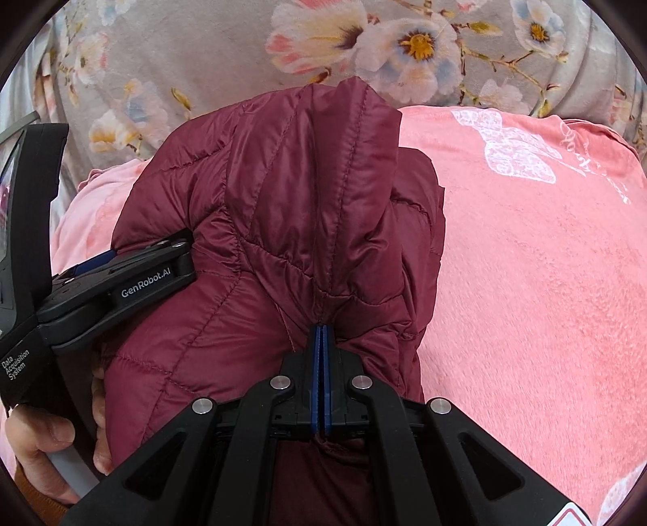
> Estimate the extra distance from the camera to the surface at <232, 290> compared with the surface at <362, 262>. Answer in m. Number only.
0.030
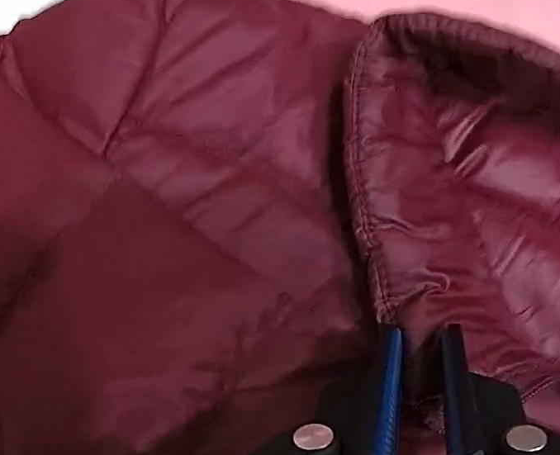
> Estimate the extra distance from the camera to the surface at <239, 258> compared with the surface at <56, 372>. Answer in m. Number only.
0.022
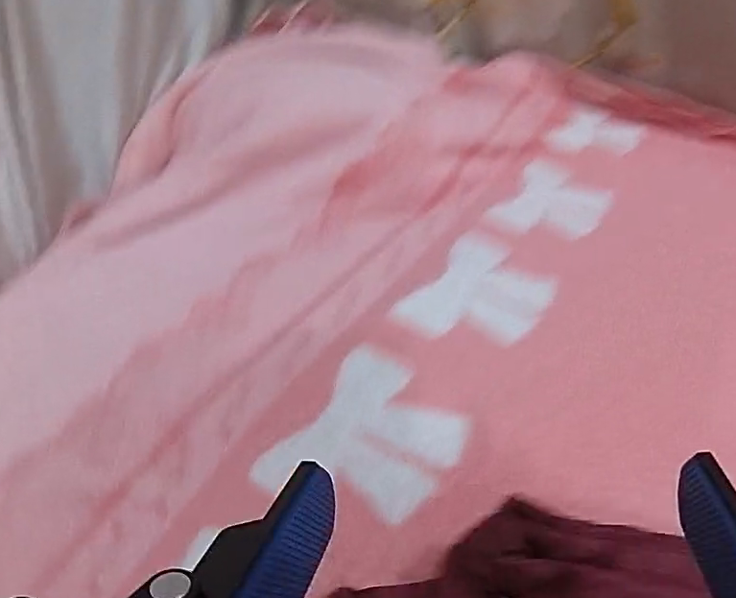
> Estimate the extra distance from the camera to the surface at <632, 221> compared with the pink towel located at <695, 298>. Answer in m. Number only.
0.082
